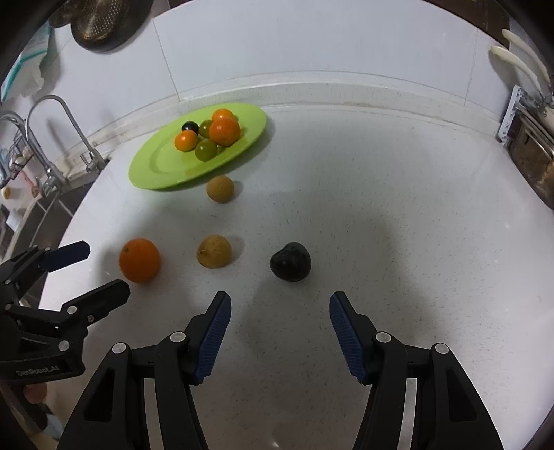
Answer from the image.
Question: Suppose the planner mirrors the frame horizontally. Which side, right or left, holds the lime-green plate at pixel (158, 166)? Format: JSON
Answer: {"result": "right"}

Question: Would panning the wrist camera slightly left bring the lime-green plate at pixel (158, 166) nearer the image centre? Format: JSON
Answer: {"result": "yes"}

